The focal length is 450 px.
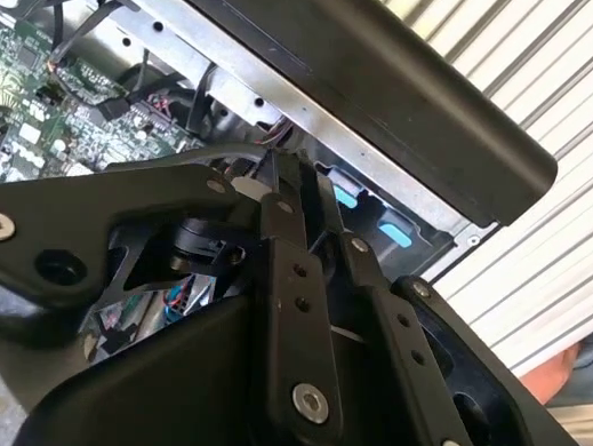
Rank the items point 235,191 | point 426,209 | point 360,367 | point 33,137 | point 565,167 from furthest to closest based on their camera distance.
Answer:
point 565,167, point 33,137, point 426,209, point 235,191, point 360,367

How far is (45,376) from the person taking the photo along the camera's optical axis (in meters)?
0.062

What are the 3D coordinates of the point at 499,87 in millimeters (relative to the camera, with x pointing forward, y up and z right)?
(323, 97, 145)

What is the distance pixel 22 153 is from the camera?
33.4cm

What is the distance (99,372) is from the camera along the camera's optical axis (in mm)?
61

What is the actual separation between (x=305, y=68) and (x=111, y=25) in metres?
0.210

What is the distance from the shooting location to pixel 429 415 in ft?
0.236

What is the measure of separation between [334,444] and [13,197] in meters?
0.062

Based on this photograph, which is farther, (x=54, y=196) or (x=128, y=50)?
(x=128, y=50)

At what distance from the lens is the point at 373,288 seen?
100 millimetres

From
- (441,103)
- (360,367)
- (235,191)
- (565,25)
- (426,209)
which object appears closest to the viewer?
(360,367)

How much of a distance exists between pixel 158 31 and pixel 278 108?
96 millimetres

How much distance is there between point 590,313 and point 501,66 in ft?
0.850

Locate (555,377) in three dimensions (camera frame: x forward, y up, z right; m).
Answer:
(0.587, -0.195, 0.326)

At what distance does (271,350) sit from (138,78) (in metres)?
0.277

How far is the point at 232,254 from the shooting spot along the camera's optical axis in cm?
10.9

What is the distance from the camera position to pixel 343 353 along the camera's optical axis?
0.087 m

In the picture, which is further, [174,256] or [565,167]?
[565,167]

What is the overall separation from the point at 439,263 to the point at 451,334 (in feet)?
0.316

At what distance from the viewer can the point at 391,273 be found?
0.229 meters

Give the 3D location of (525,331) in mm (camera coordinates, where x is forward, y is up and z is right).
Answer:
(443, -103, 218)

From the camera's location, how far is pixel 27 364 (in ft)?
0.202

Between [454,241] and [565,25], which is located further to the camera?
[565,25]
